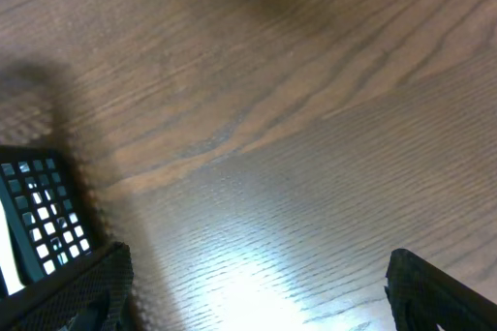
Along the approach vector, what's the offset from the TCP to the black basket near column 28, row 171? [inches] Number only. 5.2
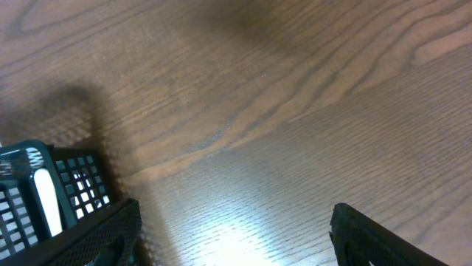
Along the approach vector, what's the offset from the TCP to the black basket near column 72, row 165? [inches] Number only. 5.1
